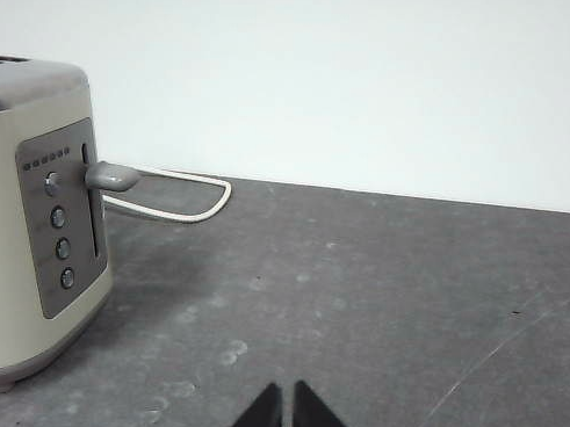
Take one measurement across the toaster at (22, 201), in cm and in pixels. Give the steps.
True size: about 20.1 cm
Edges: (22, 58), (22, 378)
Apparent size = 378 - 58 = 320 px
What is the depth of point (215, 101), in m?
0.719
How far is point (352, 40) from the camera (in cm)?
65.1
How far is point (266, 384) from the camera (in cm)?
35.2
